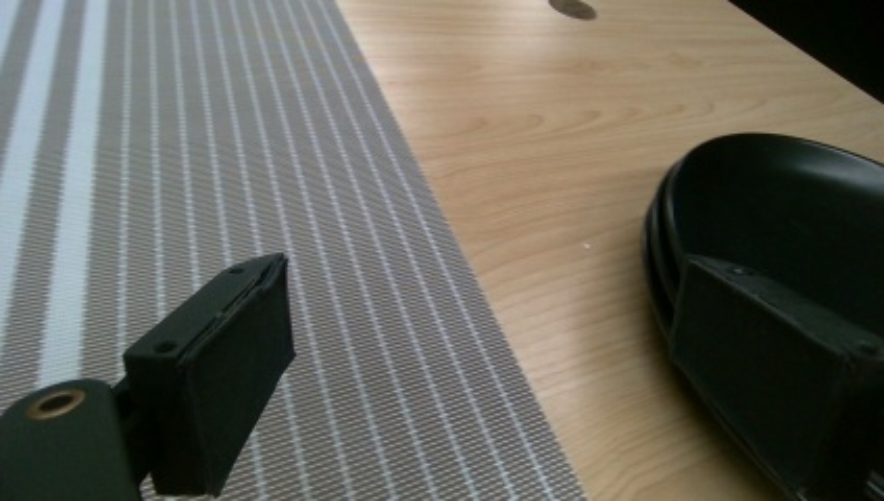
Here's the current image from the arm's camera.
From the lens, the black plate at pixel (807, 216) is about 25 centimeters away.
